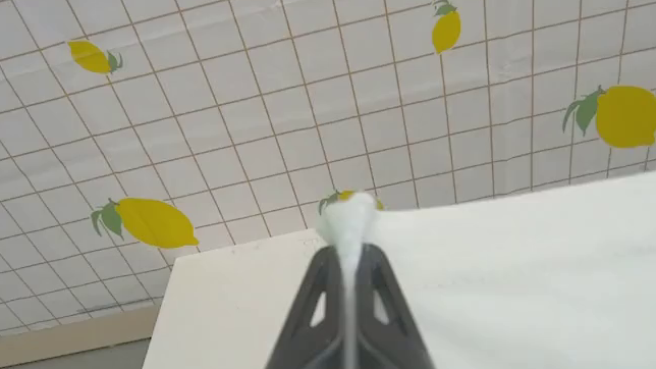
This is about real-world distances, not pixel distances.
dist the spot at (382, 31) to the spot at (48, 13): 317 millimetres
estimated depth of the spot at (195, 151): 570 millimetres
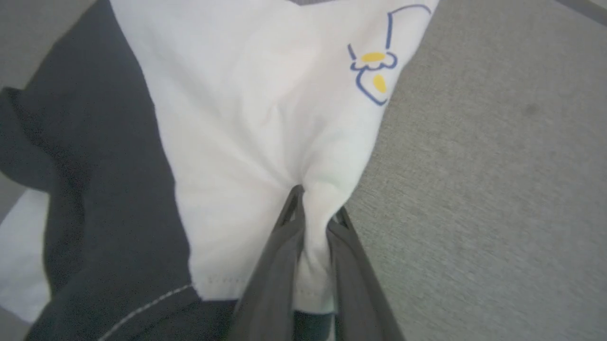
dist the spot at (203, 183) to the spot at (482, 136): 175 millimetres
estimated depth of the spot at (482, 136): 149 millimetres
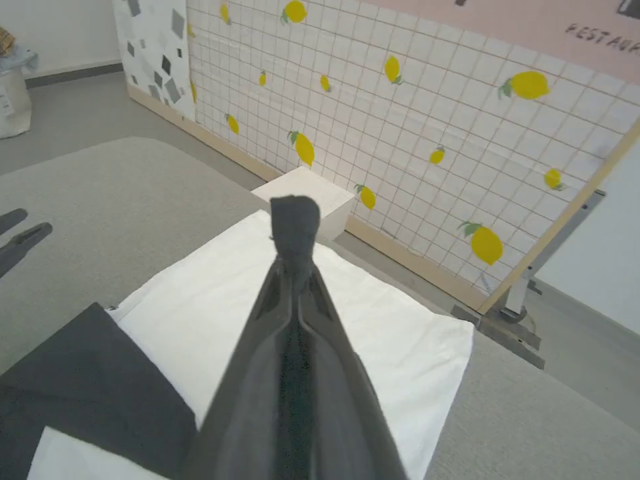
dist the spot at (153, 365) to the spot at (477, 161): 737 millimetres
estimated depth of the spot at (477, 161): 757 millimetres
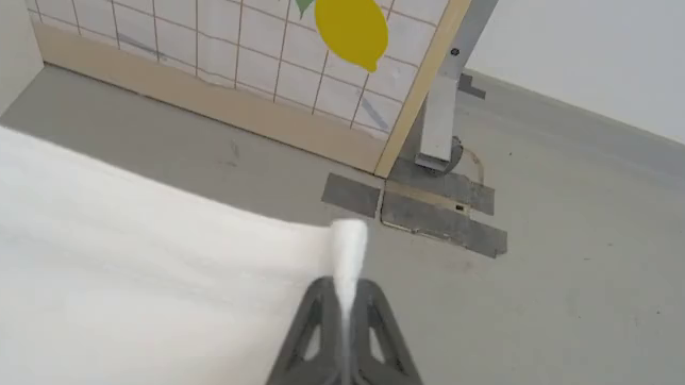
dist the spot at (33, 72) to the spot at (616, 128): 761 millimetres
estimated depth of the spot at (197, 90): 632 millimetres
